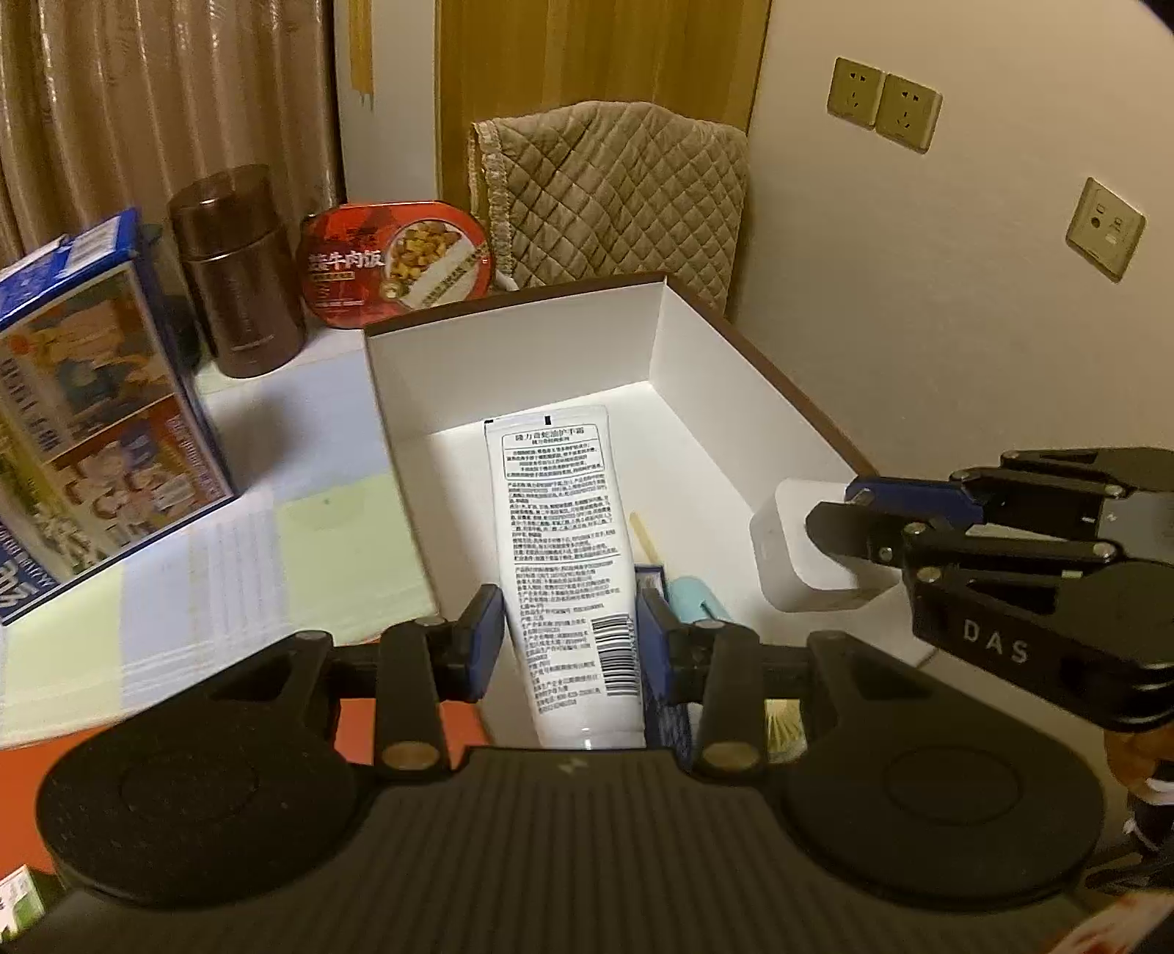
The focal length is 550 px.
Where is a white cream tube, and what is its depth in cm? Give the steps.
Pixel: (564, 555)
Opposite edges: (502, 588), (633, 575)
Span in pixels = sqrt((633 - 502)^2 + (588 - 575)^2) = 132 px
Actual span ≈ 3.7 cm
Distance = focal length * actual span / span in pixels = 550 * 3.7 / 132 = 15.4 cm
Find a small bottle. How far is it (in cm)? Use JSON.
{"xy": [230, 233], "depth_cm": 38.2}
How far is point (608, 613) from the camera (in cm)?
14.8
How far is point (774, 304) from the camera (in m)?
0.840
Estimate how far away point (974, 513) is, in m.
0.146
